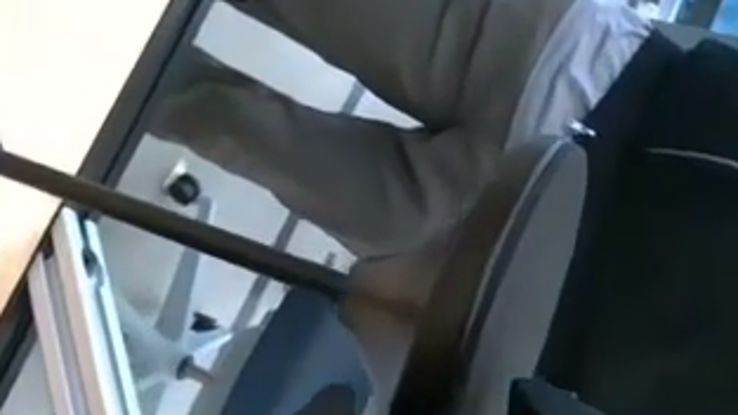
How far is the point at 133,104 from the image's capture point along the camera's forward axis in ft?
0.89

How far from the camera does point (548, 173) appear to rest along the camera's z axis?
112mm

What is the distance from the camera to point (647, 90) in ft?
2.35

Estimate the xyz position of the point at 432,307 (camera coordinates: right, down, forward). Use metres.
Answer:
(0.008, 0.013, 0.101)

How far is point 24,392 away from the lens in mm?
247

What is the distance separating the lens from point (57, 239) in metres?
0.25

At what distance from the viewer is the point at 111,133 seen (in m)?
0.27

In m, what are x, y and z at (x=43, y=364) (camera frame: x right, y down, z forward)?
(-0.104, 0.050, 0.237)

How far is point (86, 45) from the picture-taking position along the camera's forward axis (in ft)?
0.80

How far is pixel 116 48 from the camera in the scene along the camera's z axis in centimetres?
25.4

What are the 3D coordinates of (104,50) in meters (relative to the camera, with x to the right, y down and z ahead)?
(-0.086, -0.050, 0.250)

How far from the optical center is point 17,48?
0.22 m
